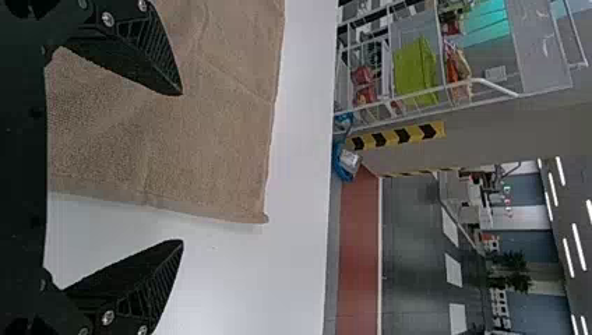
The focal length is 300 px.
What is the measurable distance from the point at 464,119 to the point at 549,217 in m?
11.22

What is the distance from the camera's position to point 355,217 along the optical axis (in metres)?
2.63

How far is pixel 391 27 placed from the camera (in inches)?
83.56

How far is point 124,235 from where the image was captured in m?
0.28

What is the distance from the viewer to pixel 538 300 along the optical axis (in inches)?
417.07

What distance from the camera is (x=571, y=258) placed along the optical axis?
28.742ft

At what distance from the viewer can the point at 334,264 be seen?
221.1 centimetres

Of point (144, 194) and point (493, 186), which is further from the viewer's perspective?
point (493, 186)

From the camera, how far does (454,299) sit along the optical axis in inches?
235.91

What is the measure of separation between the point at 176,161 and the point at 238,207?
10.4 cm

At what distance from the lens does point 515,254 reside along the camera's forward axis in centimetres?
1126.3

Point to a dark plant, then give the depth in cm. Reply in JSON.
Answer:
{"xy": [514, 277], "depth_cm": 1108.5}

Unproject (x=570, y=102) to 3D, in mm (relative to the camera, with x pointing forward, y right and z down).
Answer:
(1809, 1623, -383)

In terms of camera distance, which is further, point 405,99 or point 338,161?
point 338,161

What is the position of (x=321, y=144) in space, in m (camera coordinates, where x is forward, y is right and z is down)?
(0.607, 0.042, -0.043)

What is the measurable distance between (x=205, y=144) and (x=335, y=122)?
174.4 centimetres

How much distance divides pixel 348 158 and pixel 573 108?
4.694 ft

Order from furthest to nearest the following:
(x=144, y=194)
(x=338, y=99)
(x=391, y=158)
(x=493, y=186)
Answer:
1. (x=493, y=186)
2. (x=391, y=158)
3. (x=338, y=99)
4. (x=144, y=194)
